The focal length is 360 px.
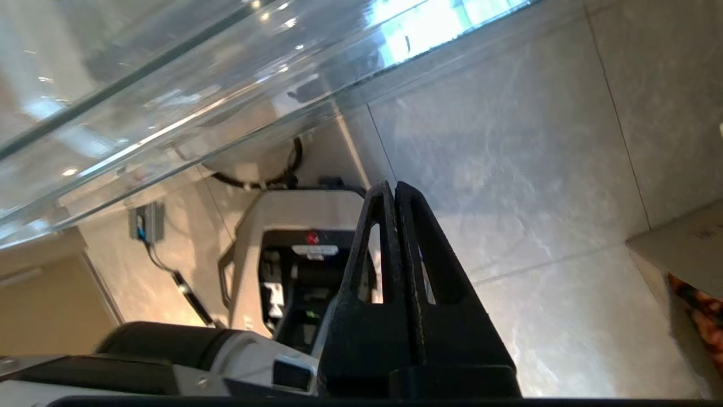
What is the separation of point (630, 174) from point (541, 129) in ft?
0.87

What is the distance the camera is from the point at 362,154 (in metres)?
1.11

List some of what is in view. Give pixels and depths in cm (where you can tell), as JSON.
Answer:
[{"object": "tiled floor", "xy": [509, 170], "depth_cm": 103.2}, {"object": "fridge drawer", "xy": [169, 113]}]

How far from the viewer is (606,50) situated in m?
0.92

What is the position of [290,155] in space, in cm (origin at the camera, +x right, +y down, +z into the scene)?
(-21.4, -15.0, 115.2)

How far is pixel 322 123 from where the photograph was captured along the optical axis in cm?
110.6

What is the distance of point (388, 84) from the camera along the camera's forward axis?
1.03 metres

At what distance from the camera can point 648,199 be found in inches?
38.66

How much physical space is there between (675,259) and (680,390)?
538 millimetres

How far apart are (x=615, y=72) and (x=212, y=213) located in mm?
1264

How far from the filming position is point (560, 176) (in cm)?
101.1

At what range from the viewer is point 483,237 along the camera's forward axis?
3.624ft

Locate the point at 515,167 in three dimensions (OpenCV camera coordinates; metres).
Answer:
(0.440, -0.102, 1.027)

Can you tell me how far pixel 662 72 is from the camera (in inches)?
35.53

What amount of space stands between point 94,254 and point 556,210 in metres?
1.65
